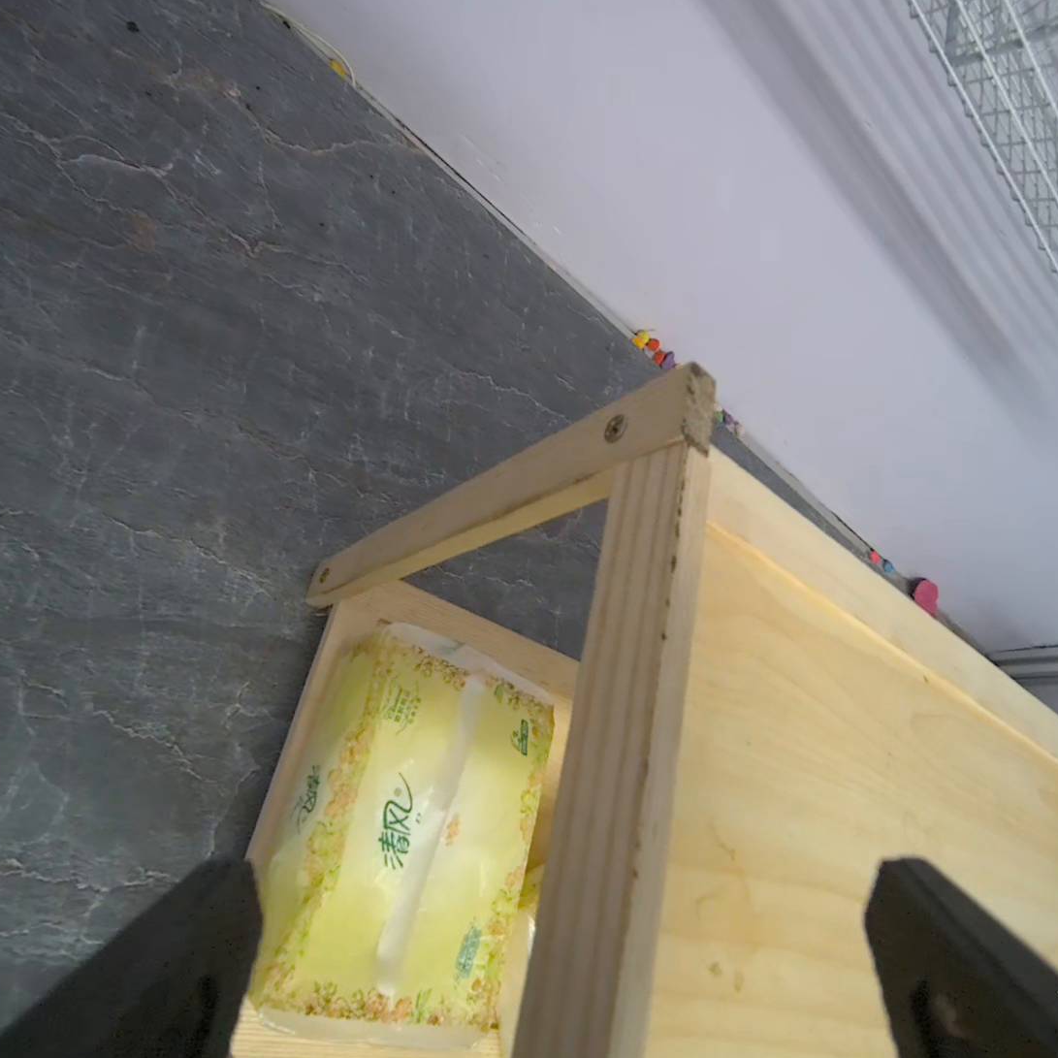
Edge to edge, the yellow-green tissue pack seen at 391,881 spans 9.7 cm.
